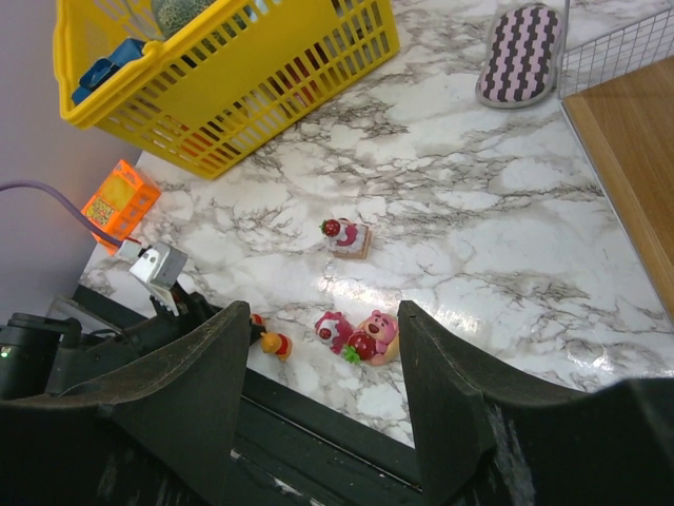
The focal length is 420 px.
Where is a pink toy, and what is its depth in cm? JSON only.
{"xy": [333, 329], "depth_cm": 46.1}
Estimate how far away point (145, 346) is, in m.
0.423
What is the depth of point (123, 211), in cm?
72.6
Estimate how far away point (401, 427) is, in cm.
45.1
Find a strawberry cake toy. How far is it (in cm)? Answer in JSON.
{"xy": [350, 237], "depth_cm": 50.7}
